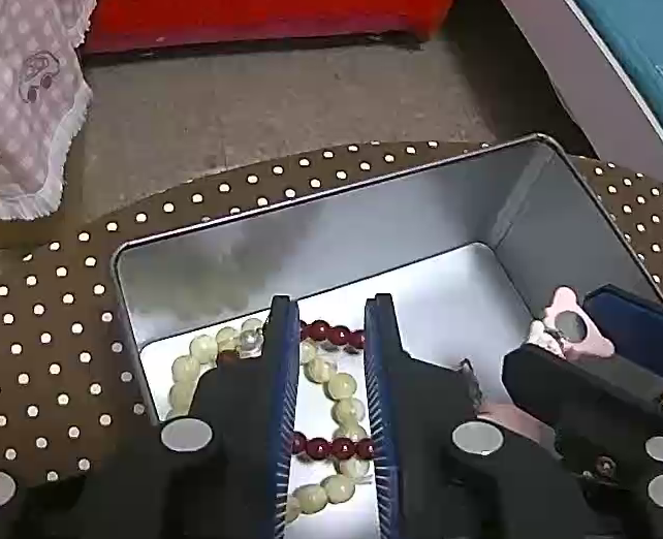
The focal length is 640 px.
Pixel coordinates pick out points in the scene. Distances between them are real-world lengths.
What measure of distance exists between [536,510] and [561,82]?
1.028 m

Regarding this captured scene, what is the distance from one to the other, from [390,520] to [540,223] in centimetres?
16.3

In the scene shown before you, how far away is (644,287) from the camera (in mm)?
177

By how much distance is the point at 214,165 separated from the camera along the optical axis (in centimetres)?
114.1

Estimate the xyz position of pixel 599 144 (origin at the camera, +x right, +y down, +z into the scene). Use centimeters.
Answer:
(41.7, -18.3, 91.7)

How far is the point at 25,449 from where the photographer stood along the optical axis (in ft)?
0.622

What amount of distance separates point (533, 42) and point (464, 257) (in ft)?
3.028

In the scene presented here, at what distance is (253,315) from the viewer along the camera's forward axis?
0.223 m

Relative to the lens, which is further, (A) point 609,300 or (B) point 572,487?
(A) point 609,300

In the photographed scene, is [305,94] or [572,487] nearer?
[572,487]

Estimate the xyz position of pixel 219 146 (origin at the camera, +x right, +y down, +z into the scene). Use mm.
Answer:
(-209, -226, 1163)

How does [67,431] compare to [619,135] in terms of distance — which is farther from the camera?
[619,135]

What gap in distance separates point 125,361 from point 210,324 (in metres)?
0.033

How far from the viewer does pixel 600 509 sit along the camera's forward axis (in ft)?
0.248

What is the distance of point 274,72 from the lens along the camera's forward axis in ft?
4.170

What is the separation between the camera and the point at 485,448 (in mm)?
80

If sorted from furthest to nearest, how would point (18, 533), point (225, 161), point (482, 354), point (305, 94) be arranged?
1. point (305, 94)
2. point (225, 161)
3. point (482, 354)
4. point (18, 533)

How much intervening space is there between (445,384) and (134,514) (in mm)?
50

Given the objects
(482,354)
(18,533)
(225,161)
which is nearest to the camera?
(18,533)

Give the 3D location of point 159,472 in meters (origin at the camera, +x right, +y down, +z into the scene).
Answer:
(-0.021, 0.026, 0.075)

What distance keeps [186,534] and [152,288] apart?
0.115 meters

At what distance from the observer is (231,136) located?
1178 mm

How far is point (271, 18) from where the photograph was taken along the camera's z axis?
1184 millimetres
